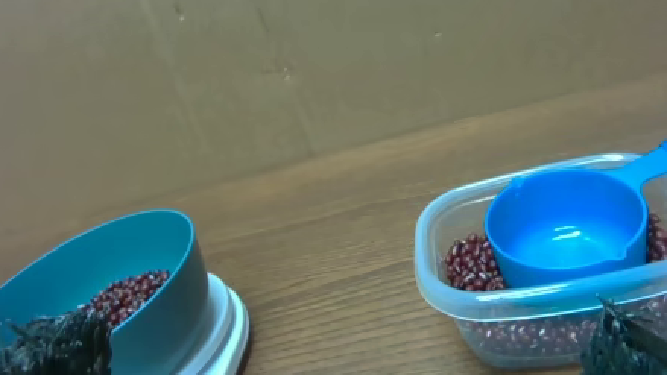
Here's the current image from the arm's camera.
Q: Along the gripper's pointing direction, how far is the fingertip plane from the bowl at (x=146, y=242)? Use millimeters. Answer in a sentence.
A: The gripper's remaining advance to be level with the bowl at (x=146, y=242) is 263 millimeters.
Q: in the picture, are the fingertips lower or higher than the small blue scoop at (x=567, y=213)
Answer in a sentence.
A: In the picture, the fingertips appear lower than the small blue scoop at (x=567, y=213).
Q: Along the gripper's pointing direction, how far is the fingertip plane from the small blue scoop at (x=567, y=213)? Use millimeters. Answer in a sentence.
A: The gripper's remaining advance to be level with the small blue scoop at (x=567, y=213) is 204 millimeters.
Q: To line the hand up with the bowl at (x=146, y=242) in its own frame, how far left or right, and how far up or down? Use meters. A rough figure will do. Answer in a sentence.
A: The sideways and vertical offset from the gripper's axis to the bowl at (x=146, y=242) is 0.17 meters to the left and 0.16 meters down.
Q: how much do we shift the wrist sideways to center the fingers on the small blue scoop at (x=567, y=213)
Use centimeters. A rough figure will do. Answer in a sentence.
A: Relative to the jaws, the side-to-side position of the small blue scoop at (x=567, y=213) is 14 centimeters to the right.
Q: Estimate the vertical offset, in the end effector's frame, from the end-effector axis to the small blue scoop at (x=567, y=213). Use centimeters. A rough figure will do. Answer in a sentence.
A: The gripper's vertical error to the small blue scoop at (x=567, y=213), expressed in its own frame, is 9 centimeters down.
